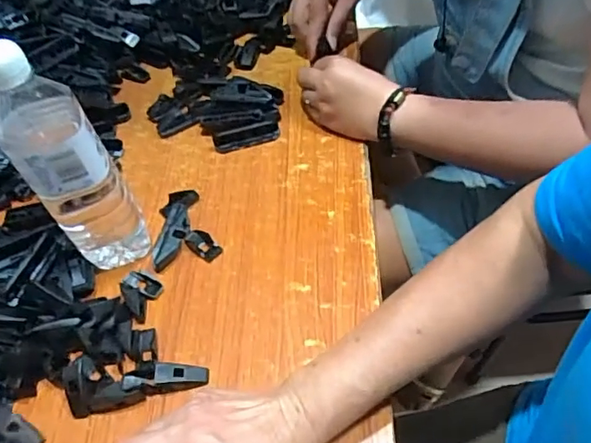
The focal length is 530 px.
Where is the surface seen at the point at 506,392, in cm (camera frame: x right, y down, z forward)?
(21.5, 17.5, 51.5)

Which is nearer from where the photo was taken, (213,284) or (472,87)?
(213,284)

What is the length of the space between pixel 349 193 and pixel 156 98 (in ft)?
0.96

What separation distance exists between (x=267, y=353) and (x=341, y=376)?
0.332 ft

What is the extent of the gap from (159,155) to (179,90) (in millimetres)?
100

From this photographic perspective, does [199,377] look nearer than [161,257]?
Yes

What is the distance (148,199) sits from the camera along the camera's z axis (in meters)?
0.59

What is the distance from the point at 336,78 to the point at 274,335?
0.28 metres

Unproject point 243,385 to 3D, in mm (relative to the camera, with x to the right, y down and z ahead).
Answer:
(-42, 134, 433)

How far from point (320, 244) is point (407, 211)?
0.523 ft

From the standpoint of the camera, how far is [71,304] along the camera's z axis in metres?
0.48

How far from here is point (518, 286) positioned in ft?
1.15

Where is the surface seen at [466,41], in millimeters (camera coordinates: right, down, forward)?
(175, -183, 542)

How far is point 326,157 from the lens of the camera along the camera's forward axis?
0.59m

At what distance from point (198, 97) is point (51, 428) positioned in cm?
39.9

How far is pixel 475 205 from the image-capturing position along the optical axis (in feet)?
2.01

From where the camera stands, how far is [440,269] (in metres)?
0.38

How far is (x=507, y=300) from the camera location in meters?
0.35

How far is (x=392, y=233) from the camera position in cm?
62.8

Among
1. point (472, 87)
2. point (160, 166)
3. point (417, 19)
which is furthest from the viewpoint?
point (417, 19)

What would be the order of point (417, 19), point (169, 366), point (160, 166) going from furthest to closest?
point (417, 19), point (160, 166), point (169, 366)

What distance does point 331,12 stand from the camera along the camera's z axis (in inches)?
27.18

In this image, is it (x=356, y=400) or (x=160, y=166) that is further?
(x=160, y=166)
